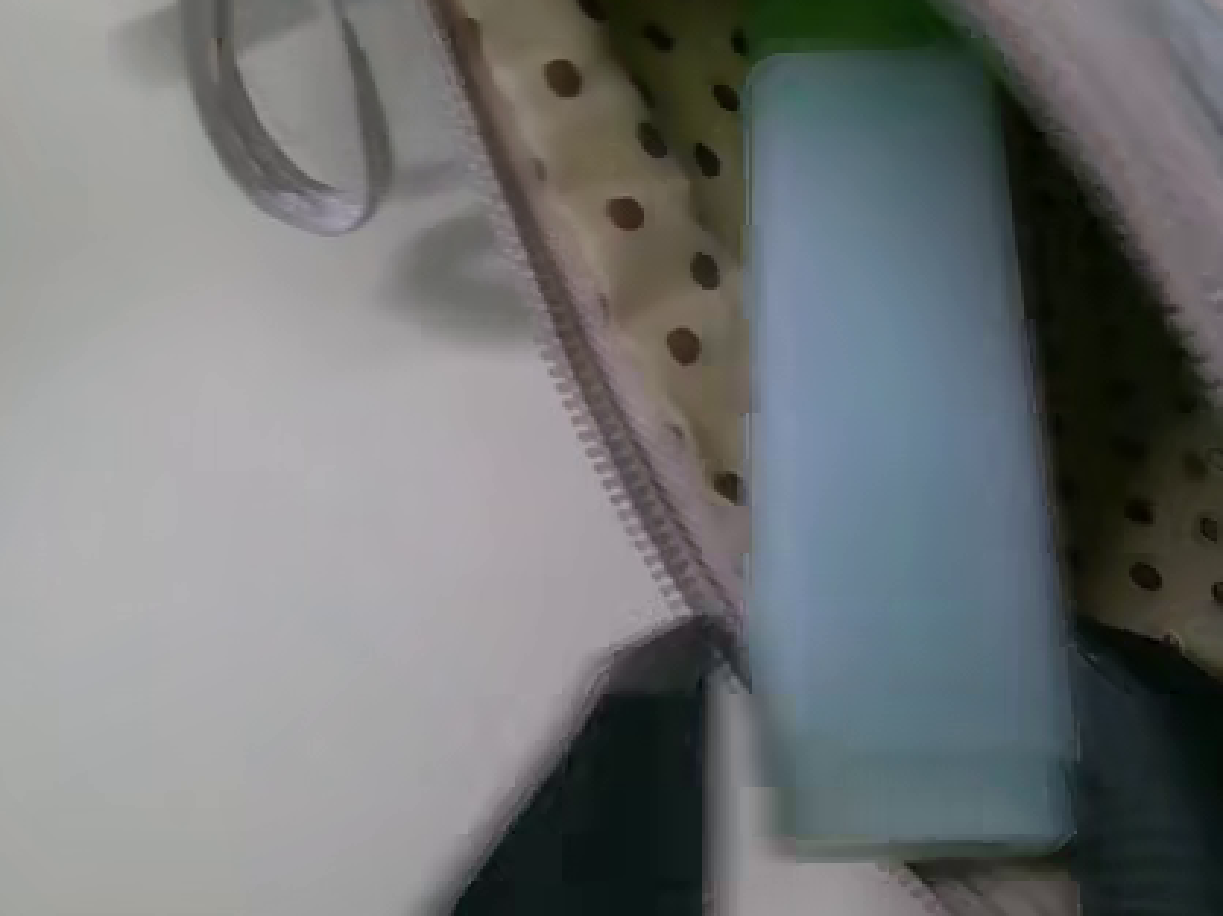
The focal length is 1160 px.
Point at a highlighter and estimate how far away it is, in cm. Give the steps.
Position in the image: (896, 440)
Opposite edges: (751, 388), (1030, 362)
Apparent span = √((1030 − 751)² + (388 − 362)²) = 280 px
Physical span ≈ 2.3 cm
Depth = focal length × physical span ÷ apparent span = 1160 × 2.3 ÷ 280 = 9.5 cm
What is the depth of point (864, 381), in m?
0.093
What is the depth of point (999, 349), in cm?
9.4
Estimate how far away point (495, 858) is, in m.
0.069
